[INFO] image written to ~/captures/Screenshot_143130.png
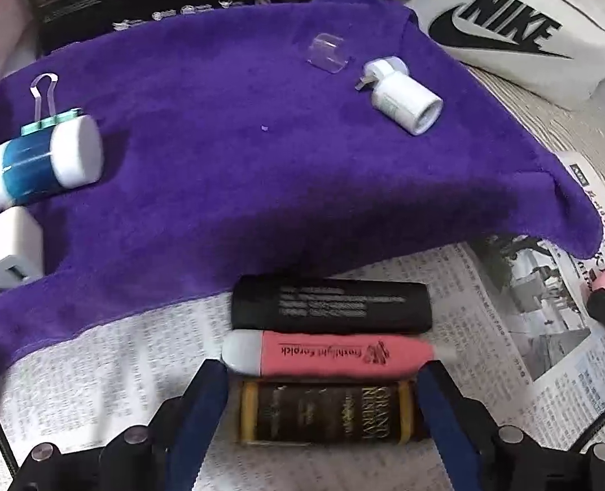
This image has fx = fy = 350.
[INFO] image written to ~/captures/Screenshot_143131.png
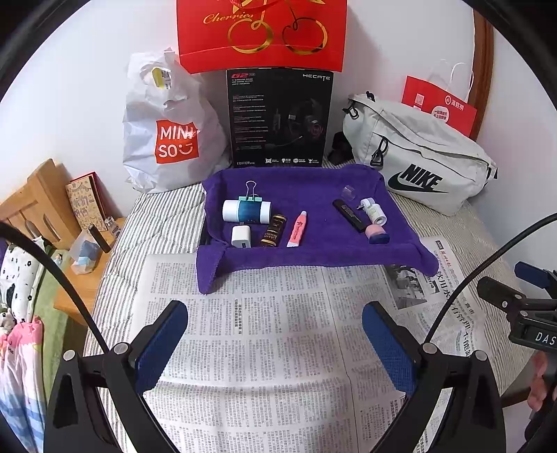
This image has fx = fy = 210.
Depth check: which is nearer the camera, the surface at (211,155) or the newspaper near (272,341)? The newspaper near (272,341).
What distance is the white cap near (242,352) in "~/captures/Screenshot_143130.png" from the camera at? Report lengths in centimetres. 11.4 centimeters.
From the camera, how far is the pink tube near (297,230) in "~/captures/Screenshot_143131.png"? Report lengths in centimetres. 32.6 centimeters.
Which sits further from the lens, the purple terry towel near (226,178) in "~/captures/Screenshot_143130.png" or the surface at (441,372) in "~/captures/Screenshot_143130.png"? The purple terry towel near (226,178) in "~/captures/Screenshot_143130.png".
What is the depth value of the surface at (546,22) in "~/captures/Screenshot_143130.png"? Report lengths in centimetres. 20.2 centimeters.
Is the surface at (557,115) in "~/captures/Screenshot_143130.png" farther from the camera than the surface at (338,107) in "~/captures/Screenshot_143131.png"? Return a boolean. False
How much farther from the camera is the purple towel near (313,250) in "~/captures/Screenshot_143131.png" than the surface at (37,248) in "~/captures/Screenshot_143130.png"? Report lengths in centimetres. 15.0 centimeters.
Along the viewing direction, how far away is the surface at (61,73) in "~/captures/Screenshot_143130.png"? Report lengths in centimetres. 18.7 centimeters.
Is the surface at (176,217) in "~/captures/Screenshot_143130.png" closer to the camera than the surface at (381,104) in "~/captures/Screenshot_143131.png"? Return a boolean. True
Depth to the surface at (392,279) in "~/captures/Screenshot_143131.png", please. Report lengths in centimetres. 28.5 centimeters.
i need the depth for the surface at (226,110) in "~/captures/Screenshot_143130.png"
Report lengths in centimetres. 19.2 centimeters.
